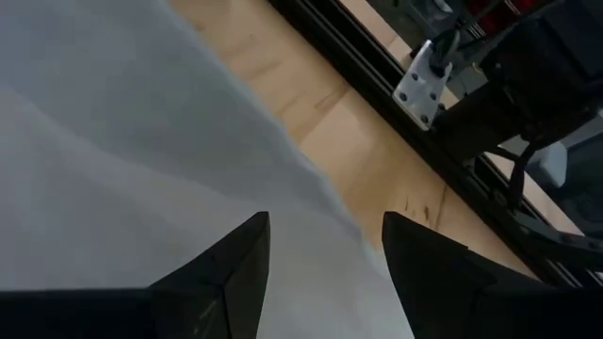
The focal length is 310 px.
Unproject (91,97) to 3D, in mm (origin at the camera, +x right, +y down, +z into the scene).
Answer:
(-114, -40, 162)

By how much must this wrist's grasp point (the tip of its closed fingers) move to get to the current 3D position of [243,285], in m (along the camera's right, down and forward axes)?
(-0.025, 0.009, -0.035)

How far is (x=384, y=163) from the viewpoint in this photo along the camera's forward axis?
0.912ft

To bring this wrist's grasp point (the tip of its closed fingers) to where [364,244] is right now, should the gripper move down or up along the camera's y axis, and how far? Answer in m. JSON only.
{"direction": "down", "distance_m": 0.033}

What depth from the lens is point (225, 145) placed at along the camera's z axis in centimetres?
19.4

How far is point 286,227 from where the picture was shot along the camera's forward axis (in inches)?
7.52

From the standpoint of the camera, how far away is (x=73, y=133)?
0.149 metres

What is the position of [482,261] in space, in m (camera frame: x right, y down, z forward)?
(0.041, 0.020, 0.069)

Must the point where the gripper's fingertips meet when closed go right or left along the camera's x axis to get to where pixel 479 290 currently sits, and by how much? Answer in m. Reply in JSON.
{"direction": "right", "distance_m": 0.023}

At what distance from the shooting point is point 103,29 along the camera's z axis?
7.23 inches

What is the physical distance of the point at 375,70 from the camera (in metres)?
0.309

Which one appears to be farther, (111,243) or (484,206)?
(484,206)

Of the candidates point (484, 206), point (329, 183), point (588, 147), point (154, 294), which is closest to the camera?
point (154, 294)

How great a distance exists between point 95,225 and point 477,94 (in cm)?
30.3

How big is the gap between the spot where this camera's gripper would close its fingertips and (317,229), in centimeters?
9.5

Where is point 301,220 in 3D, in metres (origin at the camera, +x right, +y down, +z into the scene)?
(-0.001, 0.032, 0.200)

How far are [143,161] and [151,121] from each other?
2.6 cm

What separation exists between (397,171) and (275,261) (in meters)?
0.157

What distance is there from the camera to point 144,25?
202 millimetres

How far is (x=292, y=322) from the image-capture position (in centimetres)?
16.5

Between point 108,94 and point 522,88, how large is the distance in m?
0.288

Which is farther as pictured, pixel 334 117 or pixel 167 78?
pixel 334 117

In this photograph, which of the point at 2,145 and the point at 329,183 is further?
the point at 329,183

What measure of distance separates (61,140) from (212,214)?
0.080m

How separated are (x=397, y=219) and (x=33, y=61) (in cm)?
19.1

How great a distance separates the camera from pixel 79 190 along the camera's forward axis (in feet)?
0.457

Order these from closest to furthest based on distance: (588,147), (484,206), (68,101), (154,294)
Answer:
(154,294) → (68,101) → (484,206) → (588,147)
